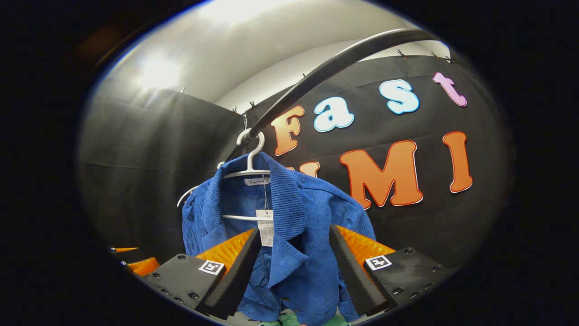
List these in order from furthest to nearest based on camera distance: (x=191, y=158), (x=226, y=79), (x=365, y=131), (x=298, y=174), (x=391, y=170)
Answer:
(x=226, y=79)
(x=191, y=158)
(x=365, y=131)
(x=391, y=170)
(x=298, y=174)

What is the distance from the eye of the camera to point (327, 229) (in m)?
0.209

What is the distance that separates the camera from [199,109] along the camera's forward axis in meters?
0.873

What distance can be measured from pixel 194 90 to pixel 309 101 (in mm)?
2061

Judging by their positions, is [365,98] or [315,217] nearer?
[315,217]

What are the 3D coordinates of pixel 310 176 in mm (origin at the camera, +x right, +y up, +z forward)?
(36, -21, 256)

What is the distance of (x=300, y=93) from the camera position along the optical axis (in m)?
0.155

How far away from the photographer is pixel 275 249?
20.9 cm

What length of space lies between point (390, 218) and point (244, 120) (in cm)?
135.8

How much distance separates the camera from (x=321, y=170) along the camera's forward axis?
0.764m

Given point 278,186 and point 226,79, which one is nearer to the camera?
point 278,186

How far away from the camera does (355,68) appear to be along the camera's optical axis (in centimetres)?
69.9

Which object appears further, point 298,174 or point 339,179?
point 339,179

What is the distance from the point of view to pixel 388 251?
0.236 ft

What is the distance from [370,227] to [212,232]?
0.954ft

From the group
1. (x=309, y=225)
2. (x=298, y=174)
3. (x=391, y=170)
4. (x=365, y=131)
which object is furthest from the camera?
(x=365, y=131)

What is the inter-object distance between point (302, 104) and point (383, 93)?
1.820 feet

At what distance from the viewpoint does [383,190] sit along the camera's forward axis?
0.539 m

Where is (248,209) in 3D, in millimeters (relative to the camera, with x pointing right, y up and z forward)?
(-89, -104, 284)

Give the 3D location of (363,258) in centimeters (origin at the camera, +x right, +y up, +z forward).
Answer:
(5.0, -7.3, 7.2)

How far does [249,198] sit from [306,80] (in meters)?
0.261

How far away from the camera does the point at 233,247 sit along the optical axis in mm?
97

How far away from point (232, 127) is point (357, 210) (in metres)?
1.143
